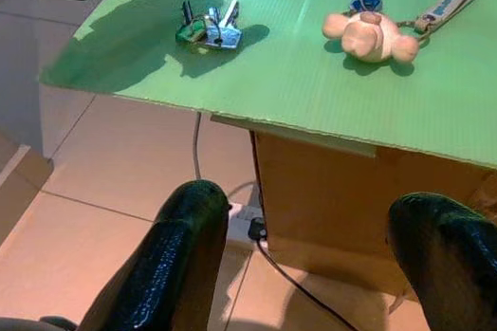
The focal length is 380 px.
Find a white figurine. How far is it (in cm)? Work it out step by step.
Position in the image: (369, 35)
Opposite edges: (324, 35), (415, 38)
Span in the image = √((415 − 324)² + (38 − 35)²) = 91 px
Real span ≈ 5.4 cm
Depth = focal length × real span / span in the image = 380 × 5.4 / 91 = 22.5 cm
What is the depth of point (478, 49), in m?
0.24
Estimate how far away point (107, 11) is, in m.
0.27
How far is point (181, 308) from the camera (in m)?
0.06
